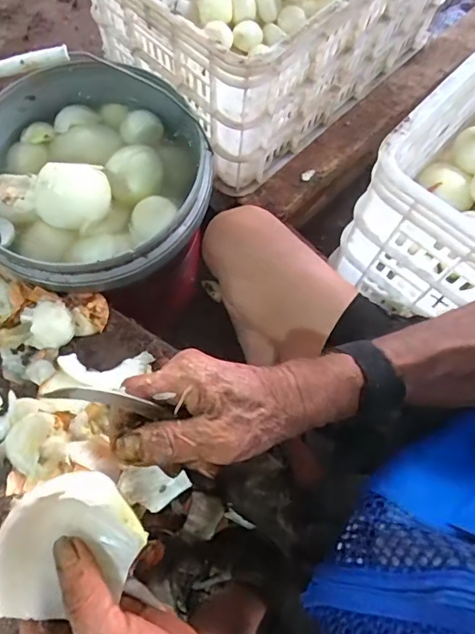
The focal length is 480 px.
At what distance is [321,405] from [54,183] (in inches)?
15.28

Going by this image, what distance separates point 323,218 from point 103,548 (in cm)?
71.3

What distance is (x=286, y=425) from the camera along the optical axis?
33.6 centimetres

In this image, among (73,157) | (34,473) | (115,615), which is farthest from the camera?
(73,157)

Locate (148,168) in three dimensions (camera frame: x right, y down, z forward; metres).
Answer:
(-0.116, -0.193, 0.600)

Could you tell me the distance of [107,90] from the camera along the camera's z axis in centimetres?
62.0

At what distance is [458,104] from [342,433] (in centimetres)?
44.5

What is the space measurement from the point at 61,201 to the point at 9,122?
16.0 centimetres

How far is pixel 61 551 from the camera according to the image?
0.31m

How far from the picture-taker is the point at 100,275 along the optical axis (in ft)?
1.72

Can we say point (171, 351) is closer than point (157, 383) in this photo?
No

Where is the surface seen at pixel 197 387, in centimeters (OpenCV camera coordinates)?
(-2.8, 4.4, 32.4)

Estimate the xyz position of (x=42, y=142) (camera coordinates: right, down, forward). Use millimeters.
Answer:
(-268, -241, 617)

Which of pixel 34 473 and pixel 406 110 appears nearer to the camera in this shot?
pixel 34 473

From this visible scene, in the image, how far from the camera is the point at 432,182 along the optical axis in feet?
2.32

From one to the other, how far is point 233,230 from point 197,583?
44.3 centimetres

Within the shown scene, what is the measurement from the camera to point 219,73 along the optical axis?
528 mm

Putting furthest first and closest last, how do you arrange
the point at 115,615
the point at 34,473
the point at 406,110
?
1. the point at 406,110
2. the point at 34,473
3. the point at 115,615

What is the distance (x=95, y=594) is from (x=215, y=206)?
667 millimetres

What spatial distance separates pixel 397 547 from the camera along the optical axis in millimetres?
312

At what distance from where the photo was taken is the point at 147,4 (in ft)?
1.71

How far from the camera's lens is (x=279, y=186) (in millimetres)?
767

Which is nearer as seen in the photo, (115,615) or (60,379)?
(115,615)
